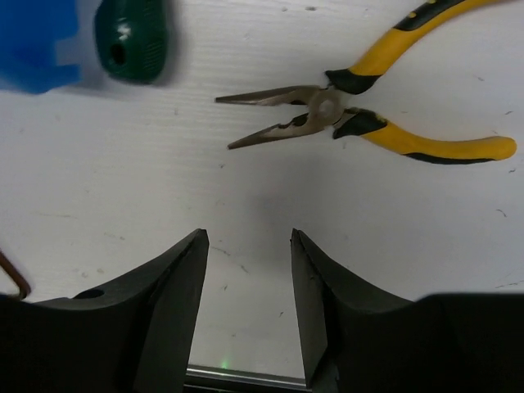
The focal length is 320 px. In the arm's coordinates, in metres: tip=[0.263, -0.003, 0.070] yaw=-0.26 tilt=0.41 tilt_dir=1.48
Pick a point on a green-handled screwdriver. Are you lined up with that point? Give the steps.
Green-handled screwdriver: pixel (129, 26)
Where the gripper would land: (259, 182)
Error right in the picture ≈ -0.054 m
Error up in the picture ≈ 0.087 m
Picture right, in the arm's axes = (cos(yaw), sin(yaw)) = (cos(-0.26), sin(-0.26)) = (0.966, -0.257)
Picture up, in the arm's axes = (-sin(yaw), cos(yaw)) = (0.257, 0.966)
Move = error right · picture right + error up · picture up = -0.054 · (0.966, -0.257) + 0.087 · (0.257, 0.966) = (-0.030, 0.098) m
Target = tip + move = (0.263, -0.003) + (-0.030, 0.098) = (0.233, 0.095) m
Distance to move = √((-0.030)² + 0.098²) = 0.102 m
Lined up (within 0.02 m)? 0.102 ≥ 0.02, so no
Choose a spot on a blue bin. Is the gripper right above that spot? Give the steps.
Blue bin: pixel (33, 24)
Where the gripper would land: (259, 182)
Error right in the picture ≈ -0.093 m
Error up in the picture ≈ 0.087 m
Picture right, in the arm's axes = (cos(yaw), sin(yaw)) = (cos(-0.26), sin(-0.26)) = (0.966, -0.257)
Picture up, in the arm's axes = (-sin(yaw), cos(yaw)) = (0.257, 0.966)
Move = error right · picture right + error up · picture up = -0.093 · (0.966, -0.257) + 0.087 · (0.257, 0.966) = (-0.067, 0.108) m
Target = tip + move = (0.263, -0.003) + (-0.067, 0.108) = (0.196, 0.105) m
Distance to move = √((-0.067)² + 0.108²) = 0.127 m
Lined up (within 0.02 m)? 0.127 ≥ 0.02, so no
